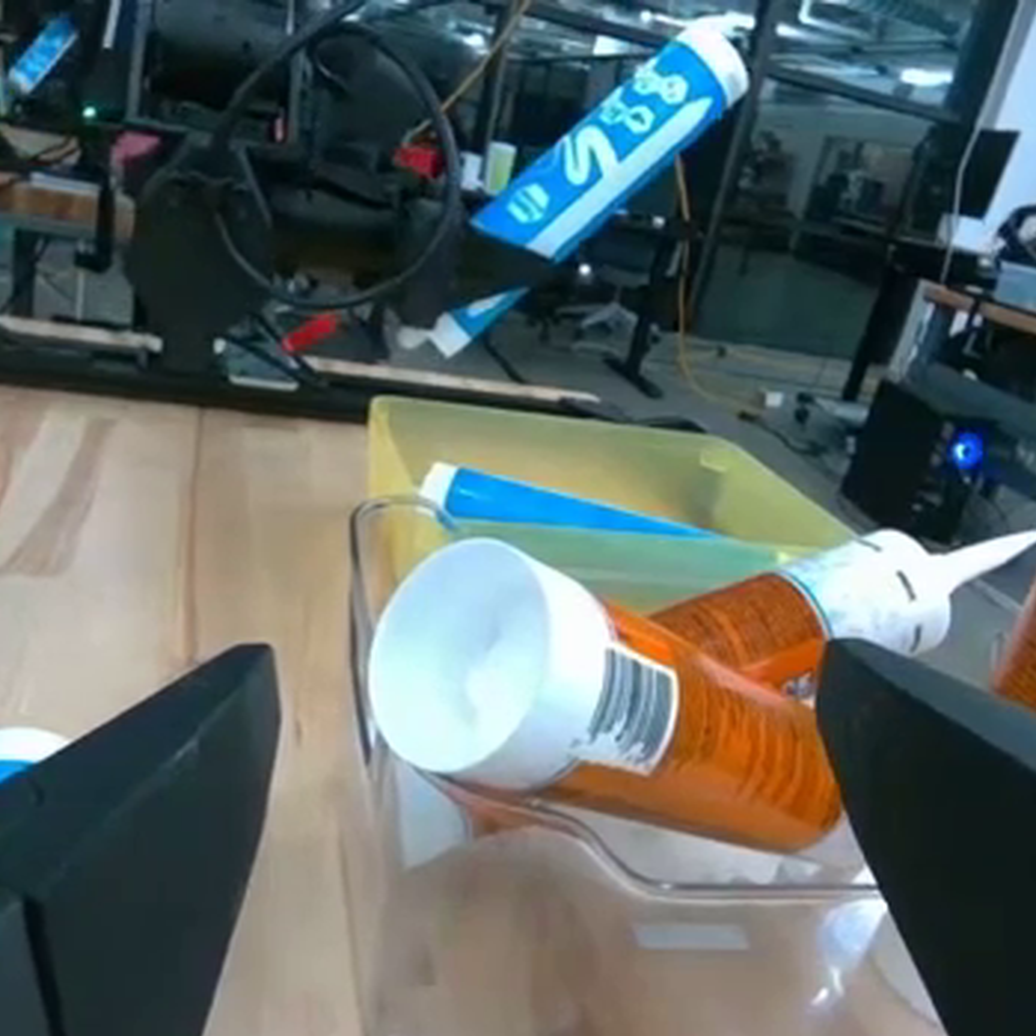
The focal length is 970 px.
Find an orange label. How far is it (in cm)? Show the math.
Location: (737, 788)
Edge pixels: (682, 831), (738, 674)
Apparent span = √((738 - 682)² + (831 - 674)²) = 167 px
Physical span ≈ 4.0 cm
Depth = focal length · physical span / apparent span = 970 · 4.0 / 167 = 23.2 cm
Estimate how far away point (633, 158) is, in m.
0.505
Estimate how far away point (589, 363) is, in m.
4.738
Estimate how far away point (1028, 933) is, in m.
0.073
